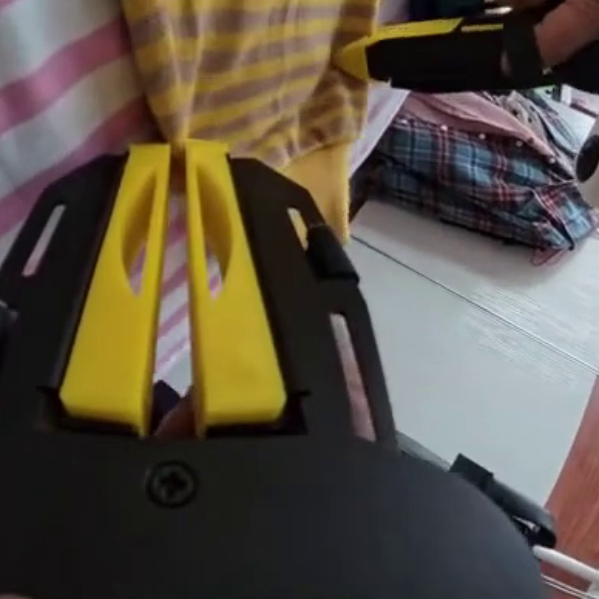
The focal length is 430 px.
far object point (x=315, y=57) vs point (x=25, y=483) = point (x=315, y=57)
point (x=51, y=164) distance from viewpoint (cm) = 14
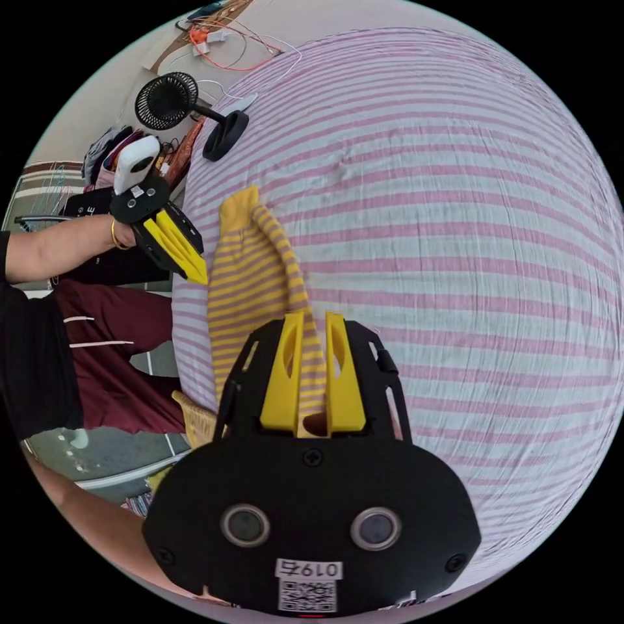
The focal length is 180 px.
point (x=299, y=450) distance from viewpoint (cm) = 5
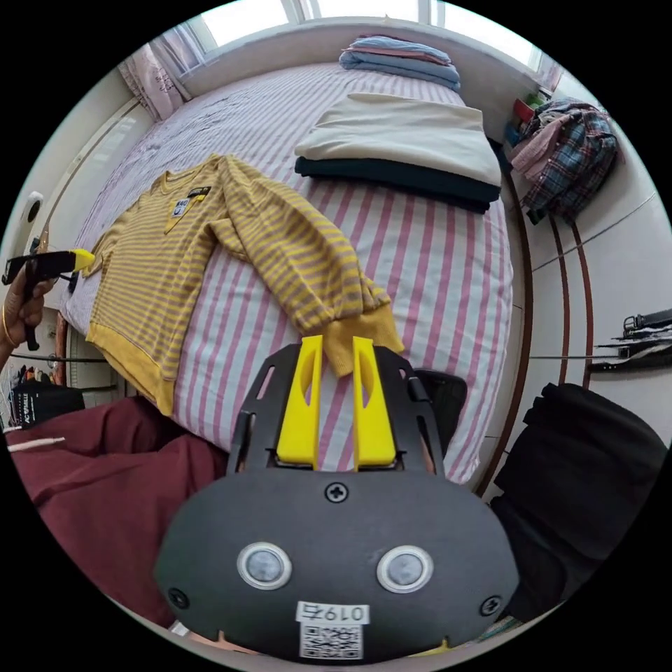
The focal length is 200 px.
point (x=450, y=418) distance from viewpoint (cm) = 27
